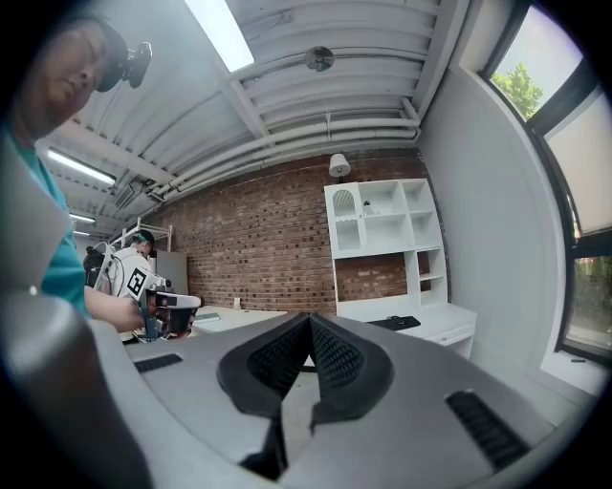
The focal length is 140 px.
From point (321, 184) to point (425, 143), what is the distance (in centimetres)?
143.1

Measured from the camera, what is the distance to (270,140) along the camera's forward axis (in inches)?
51.17

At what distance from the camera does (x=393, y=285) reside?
4.431 ft

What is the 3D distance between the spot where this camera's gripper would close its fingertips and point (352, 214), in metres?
1.189

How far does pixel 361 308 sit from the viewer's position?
4.088 ft

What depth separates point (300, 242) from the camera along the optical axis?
1571mm

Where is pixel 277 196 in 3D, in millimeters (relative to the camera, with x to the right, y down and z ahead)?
(-387, -612, 1684)

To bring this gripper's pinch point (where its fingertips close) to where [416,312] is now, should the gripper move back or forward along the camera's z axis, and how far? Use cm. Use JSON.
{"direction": "forward", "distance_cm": 85.3}

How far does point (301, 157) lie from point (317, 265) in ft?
4.444

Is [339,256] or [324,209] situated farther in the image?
[324,209]

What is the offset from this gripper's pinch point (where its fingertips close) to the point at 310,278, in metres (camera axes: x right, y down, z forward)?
(0.013, 0.283, 1.408)

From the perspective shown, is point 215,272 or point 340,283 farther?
point 215,272

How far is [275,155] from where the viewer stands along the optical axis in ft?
5.164

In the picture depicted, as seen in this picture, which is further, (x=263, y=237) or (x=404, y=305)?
(x=263, y=237)

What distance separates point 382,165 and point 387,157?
0.532ft

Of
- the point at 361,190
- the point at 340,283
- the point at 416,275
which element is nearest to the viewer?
the point at 416,275

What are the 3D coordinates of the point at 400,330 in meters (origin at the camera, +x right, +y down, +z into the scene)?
(0.569, 0.532, 0.755)

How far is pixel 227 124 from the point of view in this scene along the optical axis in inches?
52.54

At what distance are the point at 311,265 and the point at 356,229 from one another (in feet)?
2.023

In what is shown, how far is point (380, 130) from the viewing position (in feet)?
4.011

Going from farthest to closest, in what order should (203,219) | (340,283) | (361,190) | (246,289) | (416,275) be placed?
(203,219) → (246,289) → (340,283) → (361,190) → (416,275)

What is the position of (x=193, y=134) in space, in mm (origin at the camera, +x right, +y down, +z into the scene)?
(-1510, -1467, 1303)

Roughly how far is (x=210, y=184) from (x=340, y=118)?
210.0 cm

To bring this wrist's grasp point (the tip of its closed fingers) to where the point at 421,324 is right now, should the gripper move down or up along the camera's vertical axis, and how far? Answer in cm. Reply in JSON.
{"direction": "down", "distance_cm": 47.1}

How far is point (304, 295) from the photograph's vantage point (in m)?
1.506

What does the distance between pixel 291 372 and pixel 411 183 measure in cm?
161.6

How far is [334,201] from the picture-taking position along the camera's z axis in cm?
122.7
